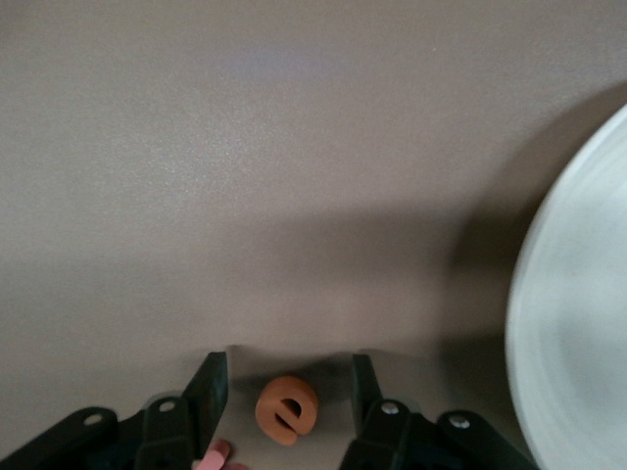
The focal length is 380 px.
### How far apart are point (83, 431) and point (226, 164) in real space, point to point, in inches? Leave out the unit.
4

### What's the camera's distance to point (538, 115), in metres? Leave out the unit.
0.14

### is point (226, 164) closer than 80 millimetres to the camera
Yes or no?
no

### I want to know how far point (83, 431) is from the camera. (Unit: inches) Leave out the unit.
4

